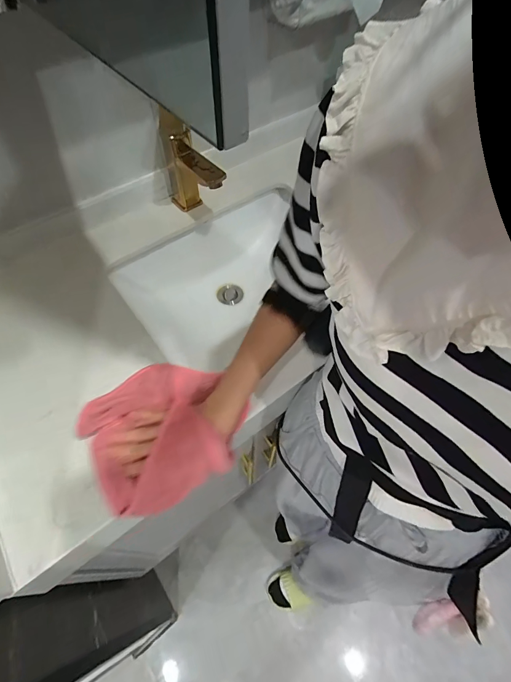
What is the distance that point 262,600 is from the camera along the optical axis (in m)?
1.052

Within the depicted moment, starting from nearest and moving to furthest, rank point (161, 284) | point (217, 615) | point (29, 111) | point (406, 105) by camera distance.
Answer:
point (406, 105)
point (29, 111)
point (161, 284)
point (217, 615)

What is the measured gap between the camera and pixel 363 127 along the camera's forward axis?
0.191m

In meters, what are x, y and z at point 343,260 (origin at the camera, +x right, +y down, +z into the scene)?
(0.056, -0.052, 0.228)

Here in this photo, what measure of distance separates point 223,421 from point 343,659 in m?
1.016

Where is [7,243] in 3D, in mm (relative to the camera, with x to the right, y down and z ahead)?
(-441, -173, 590)

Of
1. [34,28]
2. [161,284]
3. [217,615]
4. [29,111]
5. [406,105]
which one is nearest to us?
[406,105]

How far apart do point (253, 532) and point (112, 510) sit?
2.848ft

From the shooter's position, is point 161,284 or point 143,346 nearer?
point 143,346

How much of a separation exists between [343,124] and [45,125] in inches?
20.05

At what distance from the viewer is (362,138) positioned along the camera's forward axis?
19.2cm

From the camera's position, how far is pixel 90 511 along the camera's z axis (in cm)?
40.6

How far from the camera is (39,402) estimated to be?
0.473m

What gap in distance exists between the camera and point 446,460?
0.260 meters

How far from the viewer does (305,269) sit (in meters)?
0.322

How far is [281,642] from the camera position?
101.0 centimetres

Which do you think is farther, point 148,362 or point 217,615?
point 217,615

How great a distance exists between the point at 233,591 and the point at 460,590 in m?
0.849

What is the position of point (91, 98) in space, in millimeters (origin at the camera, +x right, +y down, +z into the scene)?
(-240, -355, 489)

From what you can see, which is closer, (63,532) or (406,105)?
(406,105)

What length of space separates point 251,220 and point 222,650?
3.782 feet

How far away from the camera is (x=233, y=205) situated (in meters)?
0.727

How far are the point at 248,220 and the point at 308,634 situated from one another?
1148 millimetres
